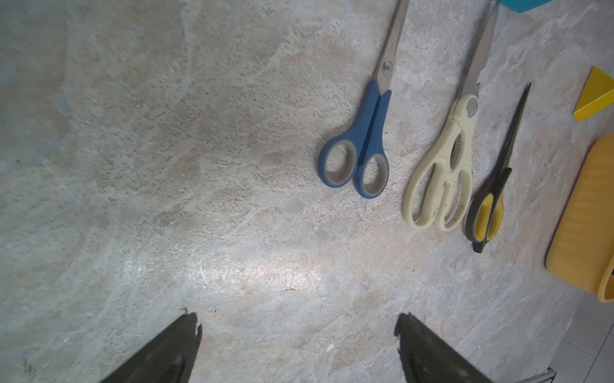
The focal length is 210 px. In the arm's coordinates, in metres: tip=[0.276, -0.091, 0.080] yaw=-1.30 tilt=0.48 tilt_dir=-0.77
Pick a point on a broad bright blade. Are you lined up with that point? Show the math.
Broad bright blade: pixel (483, 51)
Where the gripper would land: (260, 252)
Gap right in the picture ≈ 0.201 m
Gap up in the picture ≈ 0.147 m
Picture right, in the arm's axes = (cos(yaw), sin(yaw)) = (cos(-1.30), sin(-1.30)) = (0.267, -0.964)
Picture up, in the arm's axes = (-sin(yaw), cos(yaw)) = (0.964, 0.267)
Move = gap right · picture right + gap up · picture up = 0.201 · (0.267, -0.964) + 0.147 · (0.964, 0.267) = (0.195, -0.155) m
Goal = tip + move = (0.276, -0.091) + (0.195, -0.155) = (0.471, -0.246) m
Length of the move = √(0.195² + (-0.155)²) = 0.249 m
Lined up (within 0.02 m)? 0.249 ≥ 0.02, so no
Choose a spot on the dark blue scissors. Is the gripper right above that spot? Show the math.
Dark blue scissors: pixel (361, 137)
Where the gripper would land: (260, 252)
Gap right in the picture ≈ 0.076 m
Gap up in the picture ≈ 0.076 m
Picture right, in the arm's axes = (cos(yaw), sin(yaw)) = (cos(-1.30), sin(-1.30)) = (0.267, -0.964)
Picture up, in the arm's axes = (-sin(yaw), cos(yaw)) = (0.964, 0.267)
Move = gap right · picture right + gap up · picture up = 0.076 · (0.267, -0.964) + 0.076 · (0.964, 0.267) = (0.094, -0.053) m
Goal = tip + move = (0.276, -0.091) + (0.094, -0.053) = (0.370, -0.144) m
Length of the move = √(0.094² + (-0.053)²) = 0.108 m
Lined up (within 0.02 m)? 0.108 ≥ 0.02, so no
